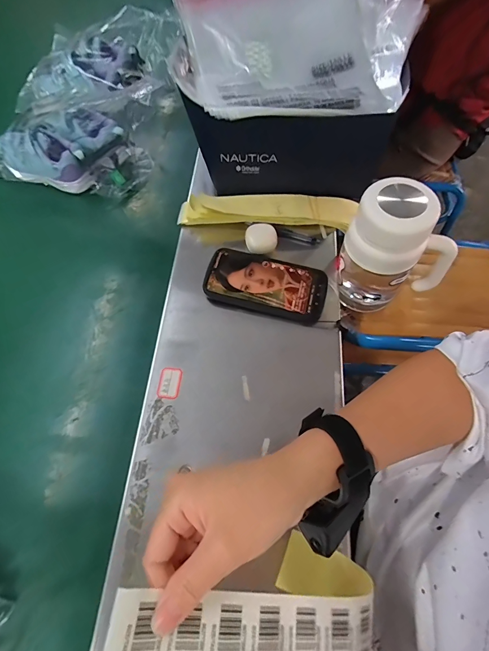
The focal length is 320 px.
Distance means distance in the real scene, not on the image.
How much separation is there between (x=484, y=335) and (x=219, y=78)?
524 mm

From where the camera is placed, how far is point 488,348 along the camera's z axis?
28.2cm

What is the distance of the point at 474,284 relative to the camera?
527mm

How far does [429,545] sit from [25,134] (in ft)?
2.496

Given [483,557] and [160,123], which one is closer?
[483,557]

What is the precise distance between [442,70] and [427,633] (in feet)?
2.710

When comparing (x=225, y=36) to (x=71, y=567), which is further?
(x=225, y=36)

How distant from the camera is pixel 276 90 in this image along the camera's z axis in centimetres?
49.4

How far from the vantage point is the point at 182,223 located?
500 millimetres

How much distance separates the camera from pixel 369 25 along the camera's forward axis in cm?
49.4

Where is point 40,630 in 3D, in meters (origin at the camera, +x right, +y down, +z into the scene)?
(-0.202, 0.302, 0.322)

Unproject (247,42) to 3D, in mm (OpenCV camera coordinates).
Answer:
(4, -440, 504)

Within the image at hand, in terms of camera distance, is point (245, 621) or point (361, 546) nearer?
point (245, 621)

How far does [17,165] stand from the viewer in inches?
21.07

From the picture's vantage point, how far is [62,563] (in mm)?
354

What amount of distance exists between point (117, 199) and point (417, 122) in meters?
0.642

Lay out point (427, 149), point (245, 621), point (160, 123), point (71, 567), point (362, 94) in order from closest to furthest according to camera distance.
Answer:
1. point (245, 621)
2. point (71, 567)
3. point (362, 94)
4. point (160, 123)
5. point (427, 149)

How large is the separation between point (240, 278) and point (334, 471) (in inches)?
11.13

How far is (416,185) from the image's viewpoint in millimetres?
374

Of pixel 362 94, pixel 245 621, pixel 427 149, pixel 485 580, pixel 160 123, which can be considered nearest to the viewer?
pixel 245 621

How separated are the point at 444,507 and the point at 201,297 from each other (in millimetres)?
371

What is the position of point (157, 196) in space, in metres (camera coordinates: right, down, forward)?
(-0.156, -0.231, 0.580)

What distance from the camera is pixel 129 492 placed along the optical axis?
1.150ft
